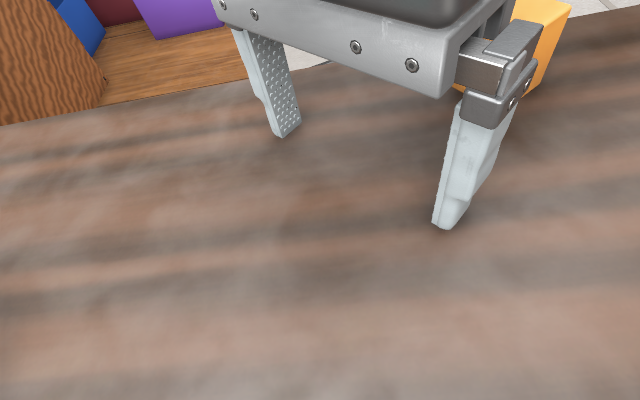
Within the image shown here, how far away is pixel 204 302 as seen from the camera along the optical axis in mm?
171

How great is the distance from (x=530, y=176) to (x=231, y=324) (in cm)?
17.2

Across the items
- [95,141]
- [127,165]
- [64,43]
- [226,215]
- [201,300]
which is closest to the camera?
[201,300]

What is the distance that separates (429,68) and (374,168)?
10.8cm

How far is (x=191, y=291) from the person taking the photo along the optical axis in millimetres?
176

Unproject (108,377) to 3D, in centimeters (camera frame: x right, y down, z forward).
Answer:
(-9.9, 8.3, 15.8)

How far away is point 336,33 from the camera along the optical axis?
110 mm

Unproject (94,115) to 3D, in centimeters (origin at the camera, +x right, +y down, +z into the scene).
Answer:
(-18.8, -7.0, 28.3)

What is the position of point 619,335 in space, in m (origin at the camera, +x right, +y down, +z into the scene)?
(0.118, 0.053, 0.134)

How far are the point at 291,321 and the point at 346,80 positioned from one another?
17.7cm

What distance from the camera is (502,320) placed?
14.4 cm

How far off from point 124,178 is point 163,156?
1.16 inches

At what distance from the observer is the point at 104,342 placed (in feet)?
0.551

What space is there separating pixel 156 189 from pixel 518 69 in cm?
20.8

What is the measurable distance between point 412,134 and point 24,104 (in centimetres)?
165.3

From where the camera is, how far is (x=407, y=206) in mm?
183

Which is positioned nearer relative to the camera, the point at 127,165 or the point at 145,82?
the point at 127,165

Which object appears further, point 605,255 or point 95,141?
point 95,141

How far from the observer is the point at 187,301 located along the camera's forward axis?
0.568 ft

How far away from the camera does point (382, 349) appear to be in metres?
0.145

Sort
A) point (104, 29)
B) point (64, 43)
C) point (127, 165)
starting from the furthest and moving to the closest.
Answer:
1. point (104, 29)
2. point (64, 43)
3. point (127, 165)

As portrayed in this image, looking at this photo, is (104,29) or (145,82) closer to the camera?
(145,82)

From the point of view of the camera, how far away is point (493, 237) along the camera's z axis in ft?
0.542
